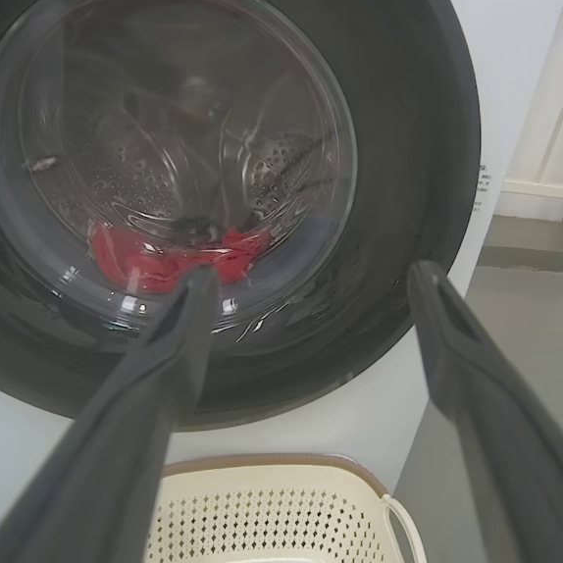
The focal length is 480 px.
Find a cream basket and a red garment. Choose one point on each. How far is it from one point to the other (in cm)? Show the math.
Cream basket: pixel (248, 507), depth ~ 55.2 cm
Red garment: pixel (139, 265), depth ~ 47.8 cm
Gap across the image ~ 30.2 cm
Depth gap = 55.2 - 47.8 = 7.4 cm
Distance = sqrt(gap across the image**2 + depth gap**2) = sqrt(30.2**2 + 7.4**2) = 31.1 cm
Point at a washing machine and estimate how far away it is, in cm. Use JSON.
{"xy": [127, 69], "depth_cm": 39.4}
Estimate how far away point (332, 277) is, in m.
0.431
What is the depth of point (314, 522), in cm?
57.3
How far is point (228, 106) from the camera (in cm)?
42.2
